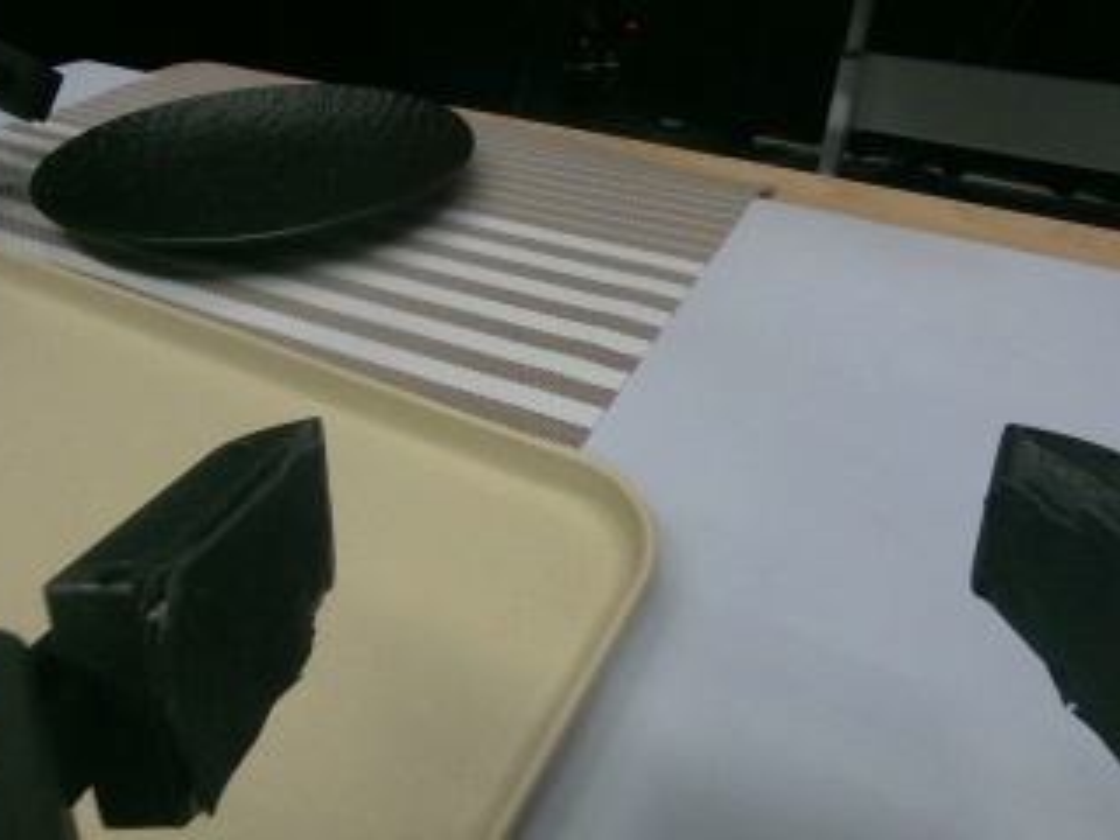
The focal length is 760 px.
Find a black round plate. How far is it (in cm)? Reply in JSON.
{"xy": [253, 166], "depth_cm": 39.9}
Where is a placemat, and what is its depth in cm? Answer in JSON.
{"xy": [498, 299], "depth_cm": 31.4}
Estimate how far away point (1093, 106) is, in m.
1.381
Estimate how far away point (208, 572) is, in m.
0.065
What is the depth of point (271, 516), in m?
0.076
